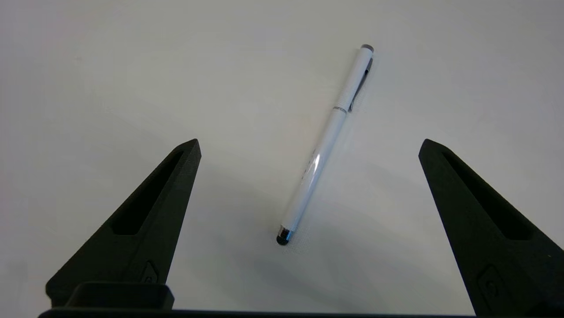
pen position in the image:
(323, 141)
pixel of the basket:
basket not found
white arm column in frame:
no
